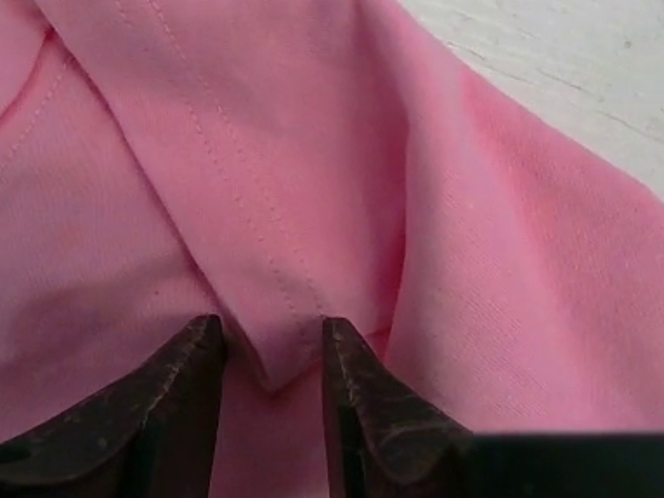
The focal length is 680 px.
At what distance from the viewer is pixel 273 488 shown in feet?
0.486

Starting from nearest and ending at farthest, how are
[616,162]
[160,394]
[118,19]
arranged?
[160,394]
[118,19]
[616,162]

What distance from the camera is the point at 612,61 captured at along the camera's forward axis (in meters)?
0.181

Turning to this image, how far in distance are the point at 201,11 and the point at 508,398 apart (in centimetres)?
9.8

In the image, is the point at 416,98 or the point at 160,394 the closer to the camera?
the point at 160,394

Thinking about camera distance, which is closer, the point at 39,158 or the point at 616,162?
the point at 39,158

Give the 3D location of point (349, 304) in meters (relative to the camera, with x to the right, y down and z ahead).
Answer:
(0.004, 0.012, 0.152)

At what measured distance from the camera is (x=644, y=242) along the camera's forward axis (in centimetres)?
15.0

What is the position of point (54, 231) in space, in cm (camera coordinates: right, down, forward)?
(-5.8, -0.4, 13.9)

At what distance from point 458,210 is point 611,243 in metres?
0.039

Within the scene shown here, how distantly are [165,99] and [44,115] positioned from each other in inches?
1.01

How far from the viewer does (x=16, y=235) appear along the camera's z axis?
0.449 feet

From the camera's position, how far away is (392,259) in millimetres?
153

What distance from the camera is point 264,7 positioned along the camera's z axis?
0.136 meters

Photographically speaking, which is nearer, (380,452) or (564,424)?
(380,452)

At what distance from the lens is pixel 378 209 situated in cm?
14.9

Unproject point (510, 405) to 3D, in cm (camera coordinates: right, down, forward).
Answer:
(3.5, 3.1, 13.7)

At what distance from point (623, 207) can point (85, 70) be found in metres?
0.118

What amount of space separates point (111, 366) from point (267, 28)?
0.255 feet

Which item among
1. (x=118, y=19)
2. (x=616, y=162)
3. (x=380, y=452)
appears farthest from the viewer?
(x=616, y=162)

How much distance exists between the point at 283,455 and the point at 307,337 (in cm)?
2.7

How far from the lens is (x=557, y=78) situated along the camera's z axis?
0.177 meters

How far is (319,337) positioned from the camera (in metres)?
0.150
